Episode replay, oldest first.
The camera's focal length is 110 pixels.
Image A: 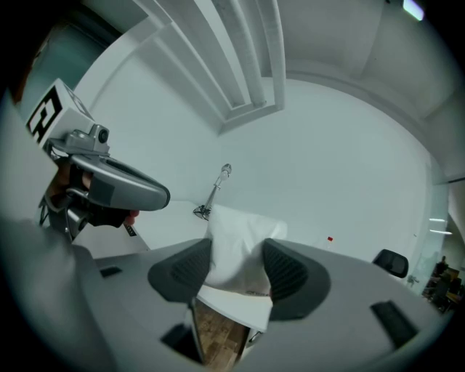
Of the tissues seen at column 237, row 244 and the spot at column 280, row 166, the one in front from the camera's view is the tissues seen at column 237, row 244.
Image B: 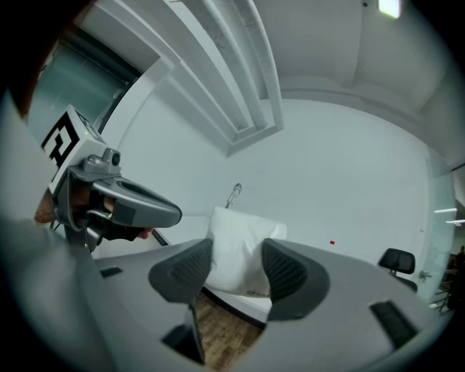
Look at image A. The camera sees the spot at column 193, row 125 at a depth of 30.4 in.
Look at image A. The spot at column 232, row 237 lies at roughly 4.4 in from the camera.
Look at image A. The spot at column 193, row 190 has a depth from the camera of 38.7 in.
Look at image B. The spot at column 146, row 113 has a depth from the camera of 19.3 in.
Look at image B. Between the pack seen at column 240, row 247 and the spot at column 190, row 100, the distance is 39.8 in.
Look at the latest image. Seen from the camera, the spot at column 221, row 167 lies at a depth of 46.7 in.
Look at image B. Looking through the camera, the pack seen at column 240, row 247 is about 4.2 in away.
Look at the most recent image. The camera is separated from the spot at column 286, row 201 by 33.3 in.
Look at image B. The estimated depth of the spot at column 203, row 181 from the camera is 39.9 in.
